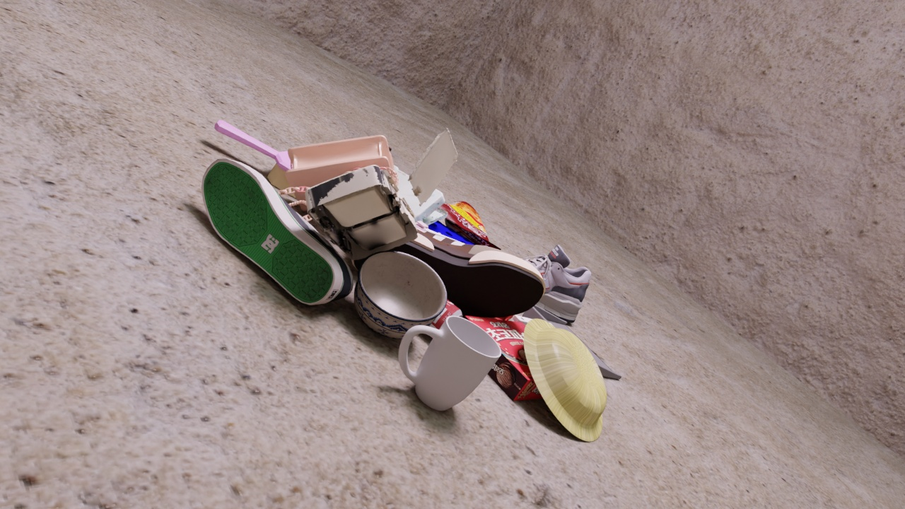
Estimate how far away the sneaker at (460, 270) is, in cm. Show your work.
Edge pixels: (394, 249), (542, 296)
True size across the view ≈ 23.2 cm
Size in pixels = √((542 - 394)² + (296 - 249)²) = 155 px
Focal length ≈ 650 px
Distance from the camera = focal length × true size / size in pixels = 650 × 23.2 / 155 = 97.3 cm
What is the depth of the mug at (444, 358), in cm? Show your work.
Edge pixels: (417, 397), (484, 330)
True size across the view ≈ 10.2 cm
Size in pixels = √((484 - 417)² + (397 - 330)²) = 95 px
Distance from the camera = focal length × true size / size in pixels = 650 × 10.2 / 95 = 69.8 cm
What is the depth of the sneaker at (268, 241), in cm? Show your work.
Edge pixels: (210, 164), (343, 297)
True size across the view ≈ 22.9 cm
Size in pixels = √((343 - 210)² + (297 - 164)²) = 188 px
Distance from the camera = focal length × true size / size in pixels = 650 × 22.9 / 188 = 79.2 cm
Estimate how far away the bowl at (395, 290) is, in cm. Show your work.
Edge pixels: (354, 295), (446, 295)
True size across the view ≈ 11.5 cm
Size in pixels = 446 - 354 = 92 px
Distance from the camera = focal length × true size / size in pixels = 650 × 11.5 / 92 = 81.2 cm
